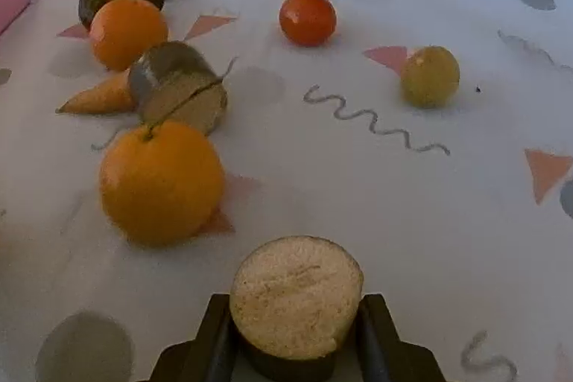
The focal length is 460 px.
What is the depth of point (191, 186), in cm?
13.6
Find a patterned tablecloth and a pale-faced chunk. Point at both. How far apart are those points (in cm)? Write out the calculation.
Patterned tablecloth: pixel (567, 23), depth ≈ 24.3 cm
Pale-faced chunk: pixel (296, 310), depth ≈ 10.6 cm
Gap in the image plane ≈ 21.8 cm
Depth gap = 24.3 - 10.6 = 13.7 cm
Straight-line distance = √(gap in the image plane² + depth gap²) = √(21.8² + 13.7²) = 25.7 cm
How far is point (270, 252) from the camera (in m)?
0.116
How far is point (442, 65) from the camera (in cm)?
18.5
